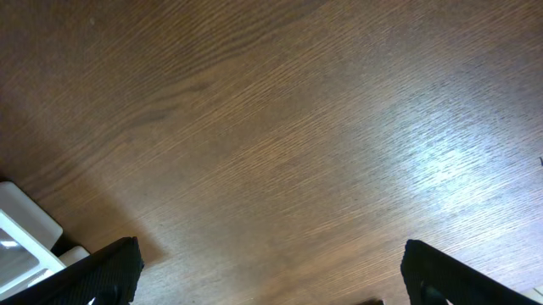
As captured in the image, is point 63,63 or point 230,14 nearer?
point 230,14

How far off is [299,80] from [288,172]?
8.9cm

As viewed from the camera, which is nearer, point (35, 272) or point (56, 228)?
point (35, 272)

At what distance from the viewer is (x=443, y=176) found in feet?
0.858

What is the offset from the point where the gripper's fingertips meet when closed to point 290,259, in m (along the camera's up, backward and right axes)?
(-0.090, -0.222, 0.025)

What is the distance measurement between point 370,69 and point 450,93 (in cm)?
7.2

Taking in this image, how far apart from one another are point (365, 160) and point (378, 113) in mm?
47

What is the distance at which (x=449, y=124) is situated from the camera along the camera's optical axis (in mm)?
241

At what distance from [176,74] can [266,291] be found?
0.895 feet

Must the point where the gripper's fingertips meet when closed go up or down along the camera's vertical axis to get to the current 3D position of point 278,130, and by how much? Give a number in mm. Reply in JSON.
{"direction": "up", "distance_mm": 55}

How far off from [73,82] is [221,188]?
16.9cm

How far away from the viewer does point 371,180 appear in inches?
10.59

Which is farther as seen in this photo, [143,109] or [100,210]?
[100,210]

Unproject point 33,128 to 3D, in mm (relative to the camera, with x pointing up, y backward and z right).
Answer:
(23, -273, -236)

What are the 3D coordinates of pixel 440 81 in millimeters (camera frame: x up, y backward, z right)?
(58, -227, 143)

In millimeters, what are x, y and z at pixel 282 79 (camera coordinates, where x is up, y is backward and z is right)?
(62, -236, 11)

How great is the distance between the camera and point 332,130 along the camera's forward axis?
0.251m

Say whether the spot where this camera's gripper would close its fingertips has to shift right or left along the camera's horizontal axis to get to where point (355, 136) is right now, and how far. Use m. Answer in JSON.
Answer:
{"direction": "right", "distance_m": 0.079}

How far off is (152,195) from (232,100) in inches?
5.51

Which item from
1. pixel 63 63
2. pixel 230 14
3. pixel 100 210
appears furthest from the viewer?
pixel 100 210

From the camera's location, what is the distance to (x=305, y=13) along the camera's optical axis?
0.704 ft

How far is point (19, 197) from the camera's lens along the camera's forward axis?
0.296 meters

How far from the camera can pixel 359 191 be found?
0.902ft

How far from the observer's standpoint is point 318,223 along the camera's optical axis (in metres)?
0.294

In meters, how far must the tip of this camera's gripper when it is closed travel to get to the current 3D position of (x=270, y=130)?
0.170

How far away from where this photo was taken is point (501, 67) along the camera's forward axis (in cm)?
22.0

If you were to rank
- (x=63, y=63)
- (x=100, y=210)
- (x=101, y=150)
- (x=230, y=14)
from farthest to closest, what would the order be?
(x=100, y=210)
(x=101, y=150)
(x=63, y=63)
(x=230, y=14)
